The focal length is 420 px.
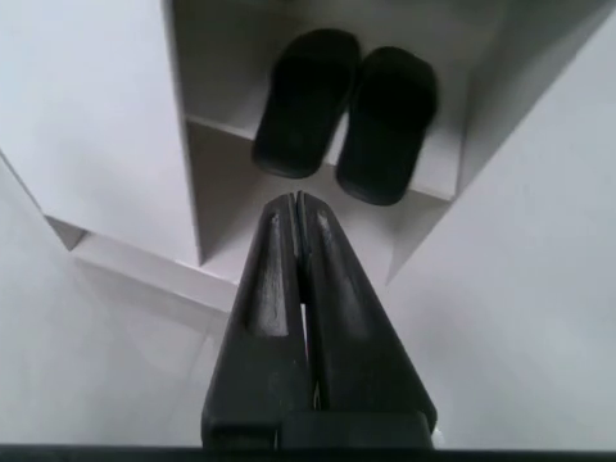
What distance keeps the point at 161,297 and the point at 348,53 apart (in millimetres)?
508

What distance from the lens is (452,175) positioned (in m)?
0.455

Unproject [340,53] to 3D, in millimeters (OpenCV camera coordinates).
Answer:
(36, -206, 492)

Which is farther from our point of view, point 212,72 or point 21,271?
point 21,271

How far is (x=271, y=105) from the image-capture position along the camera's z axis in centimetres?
48.0

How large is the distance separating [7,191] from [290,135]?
71.7 cm

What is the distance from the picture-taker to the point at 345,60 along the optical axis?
48.8 cm

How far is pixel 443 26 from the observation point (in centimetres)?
50.4

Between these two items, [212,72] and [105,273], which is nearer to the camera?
[212,72]

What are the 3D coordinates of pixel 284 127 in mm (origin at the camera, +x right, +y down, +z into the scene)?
(-28, -116, 472)

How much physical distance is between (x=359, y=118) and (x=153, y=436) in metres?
0.574

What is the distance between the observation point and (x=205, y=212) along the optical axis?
0.675 meters

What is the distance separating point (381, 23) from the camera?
1.703ft

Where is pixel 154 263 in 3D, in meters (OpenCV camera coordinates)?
(-0.284, 0.061, 0.749)

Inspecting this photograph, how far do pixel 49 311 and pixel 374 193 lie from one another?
2.065 feet

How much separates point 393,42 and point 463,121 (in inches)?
5.35

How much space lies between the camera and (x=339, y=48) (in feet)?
1.630

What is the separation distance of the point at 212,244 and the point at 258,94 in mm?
253

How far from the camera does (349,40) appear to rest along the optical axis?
0.511 meters

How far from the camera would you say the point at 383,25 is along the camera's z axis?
0.519m
